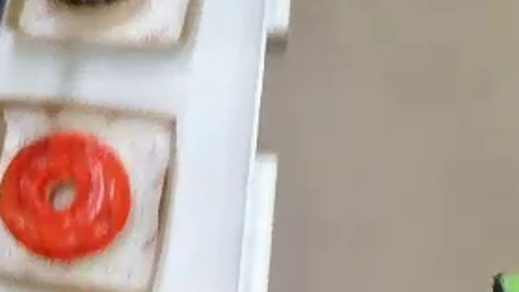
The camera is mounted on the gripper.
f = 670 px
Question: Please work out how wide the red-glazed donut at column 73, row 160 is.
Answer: approximately 3.4 in

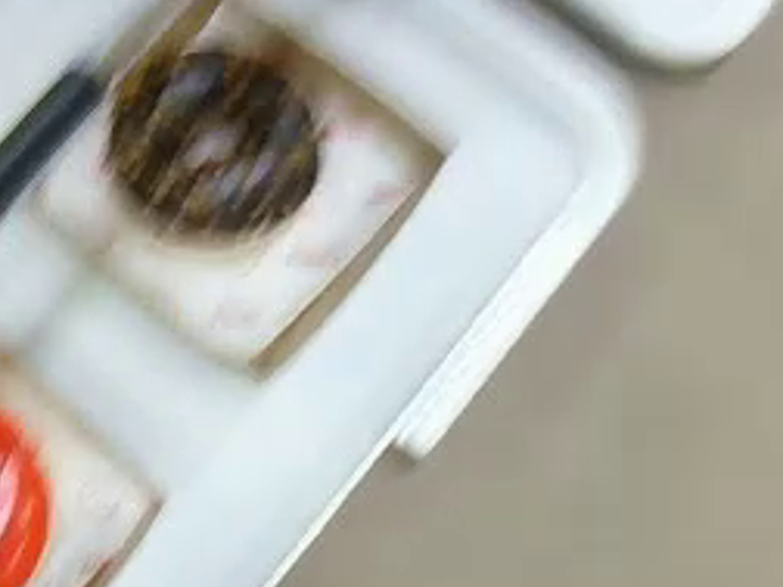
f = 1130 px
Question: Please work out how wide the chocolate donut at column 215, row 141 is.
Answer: approximately 3.5 in

